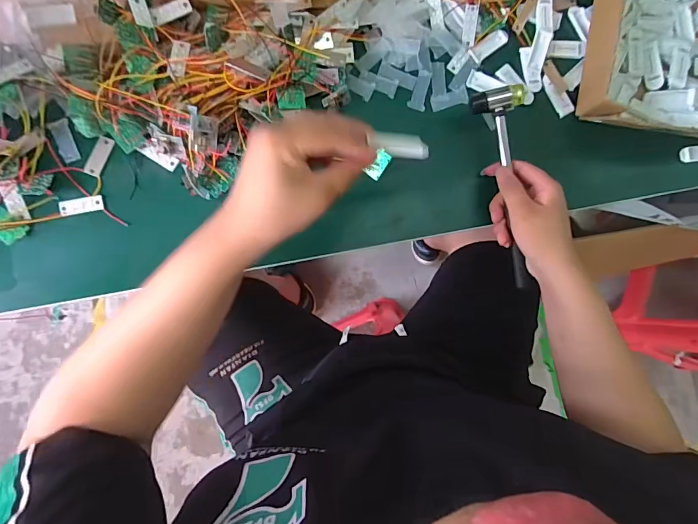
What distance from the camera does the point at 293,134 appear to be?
0.307m

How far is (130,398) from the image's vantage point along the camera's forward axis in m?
0.364

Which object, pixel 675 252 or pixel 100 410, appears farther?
pixel 675 252

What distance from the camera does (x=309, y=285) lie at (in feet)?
4.051

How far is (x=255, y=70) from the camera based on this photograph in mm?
436

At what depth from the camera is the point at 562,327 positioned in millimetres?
436

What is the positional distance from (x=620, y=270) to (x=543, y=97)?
96.6cm

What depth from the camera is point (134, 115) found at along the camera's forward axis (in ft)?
1.541

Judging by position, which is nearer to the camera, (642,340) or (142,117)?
(142,117)

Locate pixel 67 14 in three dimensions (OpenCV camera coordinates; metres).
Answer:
(-0.314, -0.278, 0.484)

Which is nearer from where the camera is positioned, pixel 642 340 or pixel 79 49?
pixel 79 49

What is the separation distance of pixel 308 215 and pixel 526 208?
0.246 m

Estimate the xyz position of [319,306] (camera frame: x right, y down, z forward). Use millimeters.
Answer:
(-83, 134, 1225)

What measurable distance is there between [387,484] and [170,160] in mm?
418

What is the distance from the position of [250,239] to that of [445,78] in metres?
0.336

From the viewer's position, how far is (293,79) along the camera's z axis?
469 millimetres

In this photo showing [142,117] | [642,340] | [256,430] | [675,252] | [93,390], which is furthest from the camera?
[642,340]

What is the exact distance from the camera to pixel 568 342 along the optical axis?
0.432m

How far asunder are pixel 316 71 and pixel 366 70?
0.219 feet

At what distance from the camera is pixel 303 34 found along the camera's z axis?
0.470 meters

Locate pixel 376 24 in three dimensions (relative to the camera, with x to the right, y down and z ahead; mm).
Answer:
(34, -288, 488)

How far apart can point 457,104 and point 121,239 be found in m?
0.431

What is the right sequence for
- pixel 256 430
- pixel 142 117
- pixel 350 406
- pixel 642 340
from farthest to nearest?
pixel 642 340 → pixel 256 430 → pixel 142 117 → pixel 350 406
